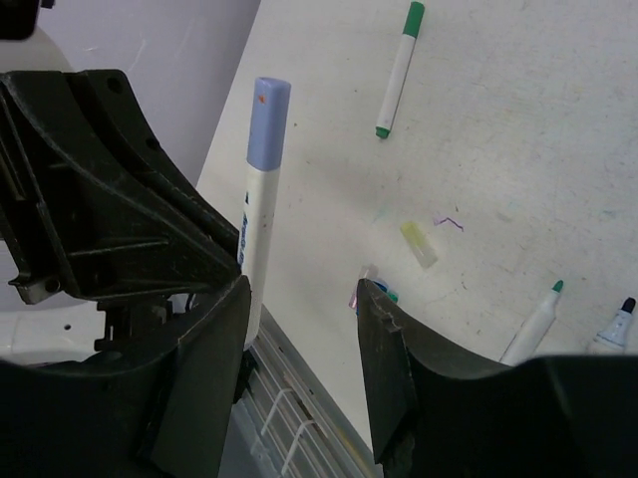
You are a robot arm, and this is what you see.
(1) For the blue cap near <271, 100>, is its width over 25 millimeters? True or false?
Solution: false
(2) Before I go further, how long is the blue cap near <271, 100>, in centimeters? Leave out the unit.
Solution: 3.1
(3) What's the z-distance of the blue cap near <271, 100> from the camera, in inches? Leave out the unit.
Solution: 5.0
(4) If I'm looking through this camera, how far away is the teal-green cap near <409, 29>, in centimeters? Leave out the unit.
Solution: 34.8
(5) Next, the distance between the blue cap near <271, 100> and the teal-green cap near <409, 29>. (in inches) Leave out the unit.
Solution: 11.1
